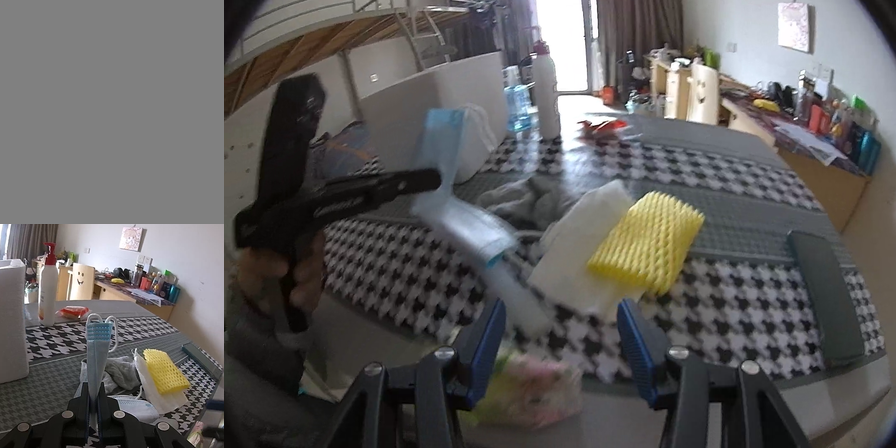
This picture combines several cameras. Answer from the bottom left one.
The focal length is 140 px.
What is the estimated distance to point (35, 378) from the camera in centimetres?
19.0

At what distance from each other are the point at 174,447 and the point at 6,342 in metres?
0.186

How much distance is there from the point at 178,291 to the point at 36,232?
344.0 centimetres

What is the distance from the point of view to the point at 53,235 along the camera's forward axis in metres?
2.736

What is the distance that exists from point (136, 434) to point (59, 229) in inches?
153.00

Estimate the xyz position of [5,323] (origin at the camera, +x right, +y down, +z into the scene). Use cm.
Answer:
(-11.5, -1.7, 12.4)

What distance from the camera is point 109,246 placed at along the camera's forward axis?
64.51 inches

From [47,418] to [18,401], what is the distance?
49 millimetres

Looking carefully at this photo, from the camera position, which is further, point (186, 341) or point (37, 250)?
point (37, 250)

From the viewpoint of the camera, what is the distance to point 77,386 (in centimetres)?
20.3

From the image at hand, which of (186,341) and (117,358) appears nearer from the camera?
(117,358)

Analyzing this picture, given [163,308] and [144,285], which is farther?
[144,285]

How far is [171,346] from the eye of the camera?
1.349 ft

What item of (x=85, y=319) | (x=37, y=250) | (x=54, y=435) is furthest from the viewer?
(x=37, y=250)

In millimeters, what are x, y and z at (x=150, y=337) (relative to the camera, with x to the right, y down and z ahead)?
(116, 4, 417)

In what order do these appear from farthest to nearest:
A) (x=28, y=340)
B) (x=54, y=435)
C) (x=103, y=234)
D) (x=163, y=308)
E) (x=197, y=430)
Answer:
(x=103, y=234), (x=163, y=308), (x=28, y=340), (x=197, y=430), (x=54, y=435)

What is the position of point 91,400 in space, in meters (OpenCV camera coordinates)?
(-0.014, 0.046, 0.094)

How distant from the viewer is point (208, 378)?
32.1 cm

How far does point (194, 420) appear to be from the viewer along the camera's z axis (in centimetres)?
19.4

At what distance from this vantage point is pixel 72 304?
483 millimetres

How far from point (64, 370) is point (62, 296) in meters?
1.771

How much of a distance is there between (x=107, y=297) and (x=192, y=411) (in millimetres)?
908

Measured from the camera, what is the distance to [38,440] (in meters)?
0.053
